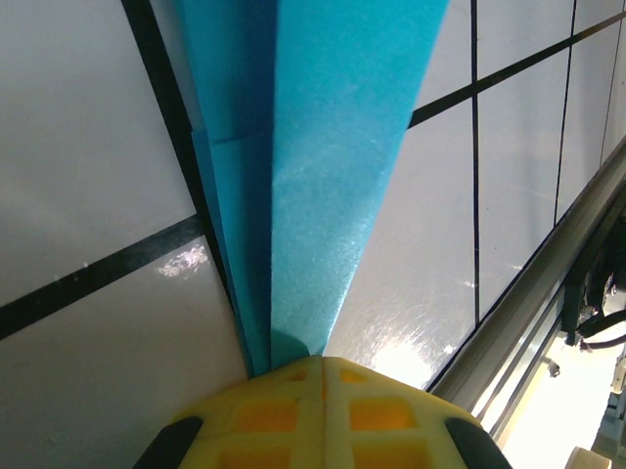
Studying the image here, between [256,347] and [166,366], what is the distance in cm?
1.8

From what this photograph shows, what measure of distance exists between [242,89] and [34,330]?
0.144 ft

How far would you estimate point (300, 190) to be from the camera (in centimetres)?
6.6

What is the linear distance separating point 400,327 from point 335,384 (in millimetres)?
51

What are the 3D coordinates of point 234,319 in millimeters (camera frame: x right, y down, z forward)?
(-15, 16, 76)

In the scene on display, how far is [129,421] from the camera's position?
0.211ft

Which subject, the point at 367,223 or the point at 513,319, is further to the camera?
the point at 513,319

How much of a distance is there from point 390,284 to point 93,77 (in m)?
0.088

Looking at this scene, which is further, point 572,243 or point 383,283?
point 572,243

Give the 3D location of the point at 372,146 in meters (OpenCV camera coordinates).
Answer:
(0.011, -0.017, 0.071)

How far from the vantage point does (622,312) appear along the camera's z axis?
317 mm

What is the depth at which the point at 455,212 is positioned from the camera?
0.433 feet

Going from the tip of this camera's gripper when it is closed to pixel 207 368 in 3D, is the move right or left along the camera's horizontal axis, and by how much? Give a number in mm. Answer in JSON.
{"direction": "left", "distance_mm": 21}

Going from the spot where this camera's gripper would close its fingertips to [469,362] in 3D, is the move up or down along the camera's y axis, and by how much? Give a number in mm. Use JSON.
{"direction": "down", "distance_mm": 21}

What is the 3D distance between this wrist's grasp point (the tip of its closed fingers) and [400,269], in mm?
41

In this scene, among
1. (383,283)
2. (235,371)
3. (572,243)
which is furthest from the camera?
(572,243)

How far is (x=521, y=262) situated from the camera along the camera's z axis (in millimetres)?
193

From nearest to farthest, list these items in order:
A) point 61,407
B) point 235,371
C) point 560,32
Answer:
1. point 61,407
2. point 235,371
3. point 560,32

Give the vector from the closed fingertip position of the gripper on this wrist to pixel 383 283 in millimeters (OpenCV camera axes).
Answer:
(19, -21, 16)

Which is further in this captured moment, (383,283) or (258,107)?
(383,283)

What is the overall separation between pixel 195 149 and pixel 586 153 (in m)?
0.269

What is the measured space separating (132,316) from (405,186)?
0.076 metres

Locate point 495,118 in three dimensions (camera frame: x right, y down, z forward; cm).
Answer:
(6.7, -4.3, 13.9)

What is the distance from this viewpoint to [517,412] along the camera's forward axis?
251mm

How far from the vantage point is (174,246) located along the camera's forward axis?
0.209ft

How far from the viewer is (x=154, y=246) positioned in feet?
0.201

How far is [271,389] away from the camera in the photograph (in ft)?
0.244
